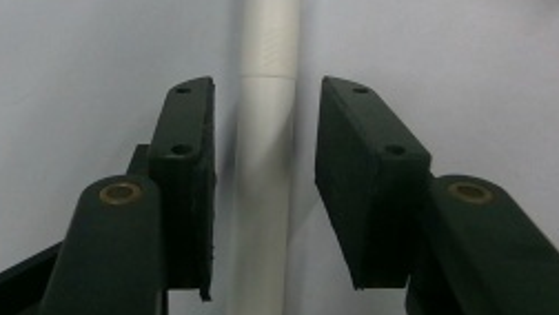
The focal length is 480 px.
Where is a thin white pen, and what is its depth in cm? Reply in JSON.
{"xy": [267, 127], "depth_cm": 10.4}
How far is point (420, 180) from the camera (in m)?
0.067
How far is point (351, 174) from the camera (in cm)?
7.6
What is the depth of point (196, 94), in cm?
9.9
